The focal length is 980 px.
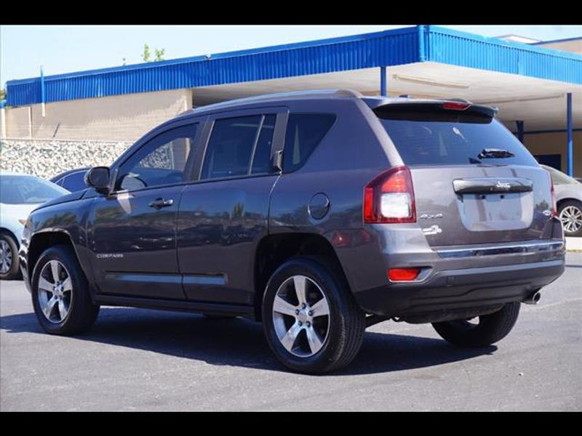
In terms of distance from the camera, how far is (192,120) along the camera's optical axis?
786cm

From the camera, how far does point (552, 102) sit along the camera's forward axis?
112 feet

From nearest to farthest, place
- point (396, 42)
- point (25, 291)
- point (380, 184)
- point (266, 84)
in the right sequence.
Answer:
1. point (380, 184)
2. point (25, 291)
3. point (396, 42)
4. point (266, 84)

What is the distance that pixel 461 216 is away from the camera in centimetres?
638

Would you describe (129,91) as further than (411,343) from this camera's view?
Yes

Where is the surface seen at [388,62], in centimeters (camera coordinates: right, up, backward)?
(230, 367, -2328)

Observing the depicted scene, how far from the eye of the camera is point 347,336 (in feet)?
20.9

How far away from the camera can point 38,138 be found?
107ft

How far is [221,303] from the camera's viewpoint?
23.8 ft

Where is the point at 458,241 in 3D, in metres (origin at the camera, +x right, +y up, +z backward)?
(1.08, -0.15, -6.32)

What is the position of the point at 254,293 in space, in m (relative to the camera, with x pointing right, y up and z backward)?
(-0.26, -0.54, -7.01)

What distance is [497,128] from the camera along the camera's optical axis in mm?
7207

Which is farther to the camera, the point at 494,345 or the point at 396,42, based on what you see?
the point at 396,42

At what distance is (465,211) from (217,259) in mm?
1883

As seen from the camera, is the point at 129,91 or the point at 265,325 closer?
the point at 265,325

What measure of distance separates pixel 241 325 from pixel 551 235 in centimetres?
335

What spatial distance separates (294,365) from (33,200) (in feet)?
28.6

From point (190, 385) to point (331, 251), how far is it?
1.30m

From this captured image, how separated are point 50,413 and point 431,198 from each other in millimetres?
2676

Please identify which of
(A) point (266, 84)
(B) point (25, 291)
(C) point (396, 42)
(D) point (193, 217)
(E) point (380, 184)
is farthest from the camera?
(A) point (266, 84)

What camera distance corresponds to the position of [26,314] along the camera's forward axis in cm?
1019

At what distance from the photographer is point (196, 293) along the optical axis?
24.4 ft

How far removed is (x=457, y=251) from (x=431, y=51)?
674 inches
